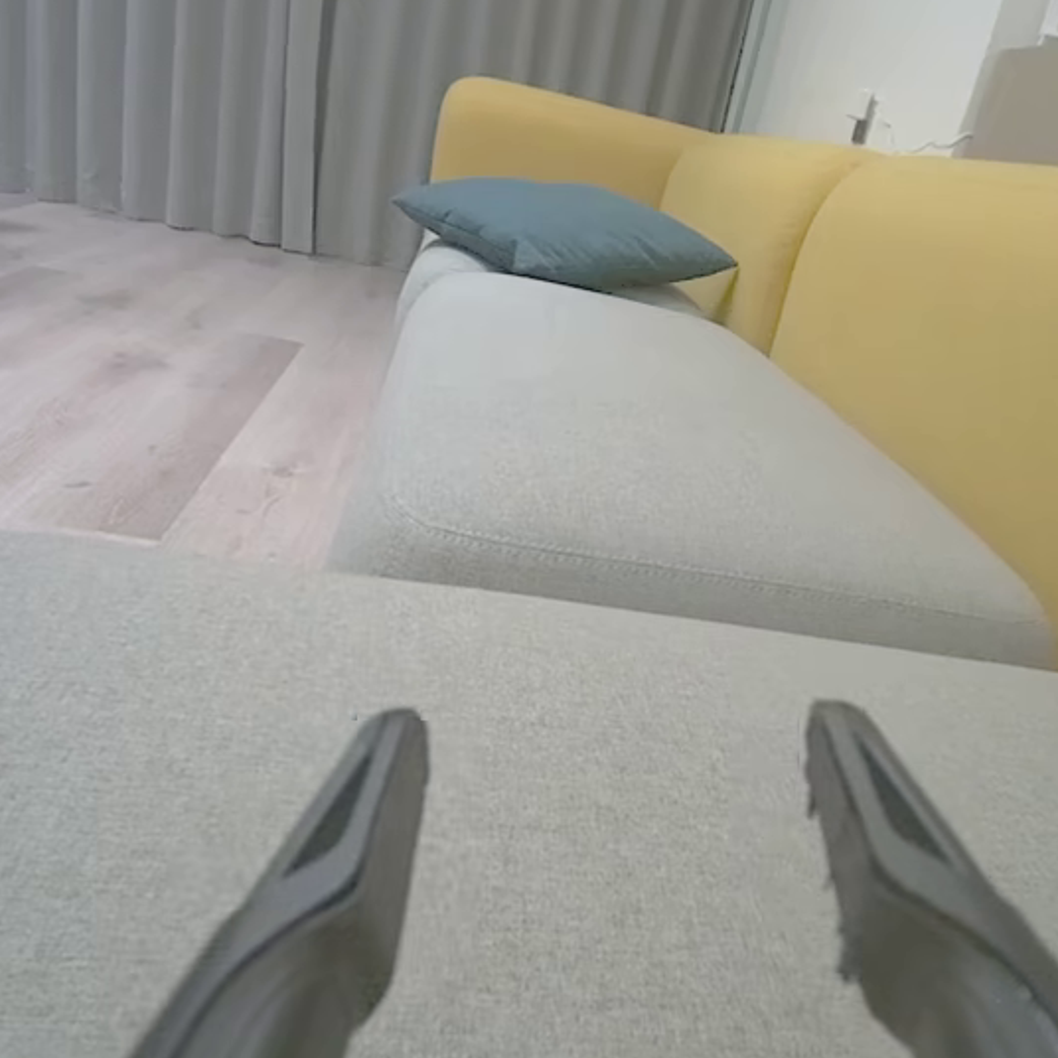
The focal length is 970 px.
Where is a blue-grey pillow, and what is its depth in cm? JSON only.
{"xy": [561, 231], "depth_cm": 163.7}
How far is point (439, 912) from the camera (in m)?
0.273
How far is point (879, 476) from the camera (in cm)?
92.2
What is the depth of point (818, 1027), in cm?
26.5
